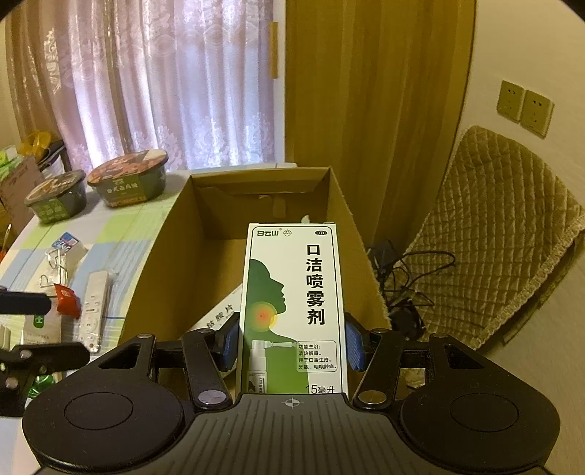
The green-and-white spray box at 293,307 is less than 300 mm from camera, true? yes
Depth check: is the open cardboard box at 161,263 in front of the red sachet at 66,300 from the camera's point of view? yes
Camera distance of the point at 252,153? I'd estimate 1497 mm.
